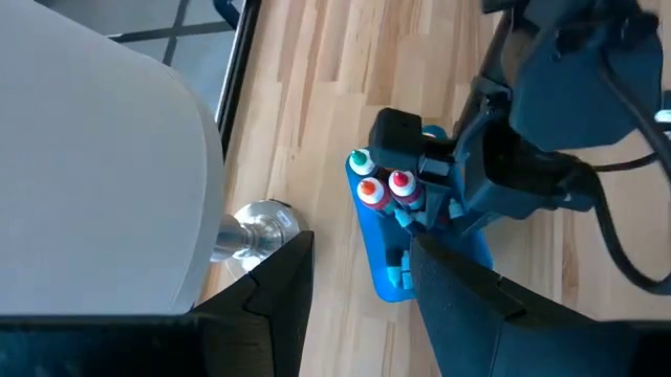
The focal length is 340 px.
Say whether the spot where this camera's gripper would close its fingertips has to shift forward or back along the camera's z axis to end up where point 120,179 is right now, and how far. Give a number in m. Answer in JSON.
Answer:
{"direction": "forward", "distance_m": 0.053}

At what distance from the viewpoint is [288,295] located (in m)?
0.067

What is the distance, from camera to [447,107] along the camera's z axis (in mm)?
466

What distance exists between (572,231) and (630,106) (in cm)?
27.3

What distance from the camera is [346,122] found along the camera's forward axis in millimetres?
515

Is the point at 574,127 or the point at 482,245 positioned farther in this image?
the point at 482,245

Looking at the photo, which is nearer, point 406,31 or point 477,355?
point 477,355

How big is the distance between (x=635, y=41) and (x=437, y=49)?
37.0cm

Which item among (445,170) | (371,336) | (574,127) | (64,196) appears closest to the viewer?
(64,196)

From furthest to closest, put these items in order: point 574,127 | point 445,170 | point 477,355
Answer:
1. point 445,170
2. point 574,127
3. point 477,355

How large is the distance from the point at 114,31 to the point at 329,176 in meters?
2.596

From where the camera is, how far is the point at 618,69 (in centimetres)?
15.4

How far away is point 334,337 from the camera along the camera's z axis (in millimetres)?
444

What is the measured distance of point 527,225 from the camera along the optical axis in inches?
15.64

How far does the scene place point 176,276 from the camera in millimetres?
190

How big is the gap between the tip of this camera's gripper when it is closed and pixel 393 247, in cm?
33.5

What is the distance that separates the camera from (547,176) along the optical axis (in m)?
0.226

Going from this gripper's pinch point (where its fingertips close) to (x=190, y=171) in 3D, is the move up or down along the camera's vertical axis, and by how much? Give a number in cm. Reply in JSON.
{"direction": "up", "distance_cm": 3.1}

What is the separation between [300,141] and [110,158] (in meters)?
0.383

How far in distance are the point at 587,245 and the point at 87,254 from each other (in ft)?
1.472

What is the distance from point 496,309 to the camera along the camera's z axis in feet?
0.203

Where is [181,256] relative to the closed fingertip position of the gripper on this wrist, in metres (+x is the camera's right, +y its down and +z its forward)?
(-0.099, 0.018, 0.082)

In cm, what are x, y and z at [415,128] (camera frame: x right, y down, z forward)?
(6.7, -5.4, 29.2)

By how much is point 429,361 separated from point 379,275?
119mm

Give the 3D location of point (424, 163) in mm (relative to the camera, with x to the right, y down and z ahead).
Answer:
(72, -23, 285)

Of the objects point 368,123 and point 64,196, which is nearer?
point 64,196

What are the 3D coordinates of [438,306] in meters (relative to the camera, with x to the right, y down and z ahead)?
(0.025, 0.029, 0.085)
